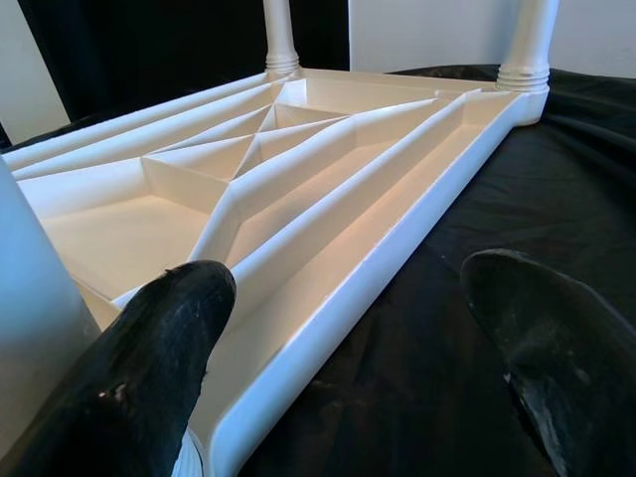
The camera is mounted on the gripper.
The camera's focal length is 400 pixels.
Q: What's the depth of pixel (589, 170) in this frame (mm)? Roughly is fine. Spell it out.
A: Three hundred one millimetres
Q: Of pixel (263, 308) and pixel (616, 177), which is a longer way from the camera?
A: Pixel (616, 177)
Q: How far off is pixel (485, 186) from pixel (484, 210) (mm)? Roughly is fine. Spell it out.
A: Thirty-four millimetres
